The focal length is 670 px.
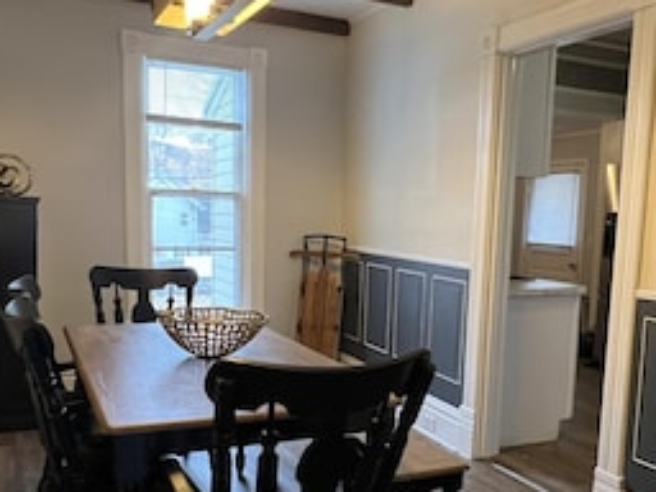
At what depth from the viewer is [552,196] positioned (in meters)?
6.84

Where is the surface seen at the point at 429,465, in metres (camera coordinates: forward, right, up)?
(2.33, 0.36, -0.78)

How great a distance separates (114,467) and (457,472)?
1.18 meters

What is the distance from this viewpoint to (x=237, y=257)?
493 cm

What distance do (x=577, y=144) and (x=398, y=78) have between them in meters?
3.01

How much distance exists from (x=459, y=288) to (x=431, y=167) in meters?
0.78

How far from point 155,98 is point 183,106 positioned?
0.20 metres

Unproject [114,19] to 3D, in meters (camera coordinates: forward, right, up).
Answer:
(4.42, -1.37, 1.44)

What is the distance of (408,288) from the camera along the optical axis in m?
4.24

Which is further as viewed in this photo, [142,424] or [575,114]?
[575,114]

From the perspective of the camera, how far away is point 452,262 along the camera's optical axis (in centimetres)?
384

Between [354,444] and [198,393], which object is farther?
[198,393]

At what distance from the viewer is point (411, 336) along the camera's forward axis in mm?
4218

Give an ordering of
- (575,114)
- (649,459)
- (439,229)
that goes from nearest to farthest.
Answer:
(649,459), (439,229), (575,114)

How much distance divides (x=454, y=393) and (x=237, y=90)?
103 inches

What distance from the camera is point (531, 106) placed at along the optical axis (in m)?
3.76

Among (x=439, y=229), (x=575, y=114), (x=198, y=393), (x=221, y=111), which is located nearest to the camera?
(x=198, y=393)

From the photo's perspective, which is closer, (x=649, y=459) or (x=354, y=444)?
(x=354, y=444)

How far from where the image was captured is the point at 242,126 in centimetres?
487

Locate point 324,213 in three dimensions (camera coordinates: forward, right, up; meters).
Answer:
(5.10, -0.03, 0.22)

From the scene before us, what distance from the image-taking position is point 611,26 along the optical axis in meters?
2.94

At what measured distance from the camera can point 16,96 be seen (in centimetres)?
420

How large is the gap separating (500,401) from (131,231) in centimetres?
261
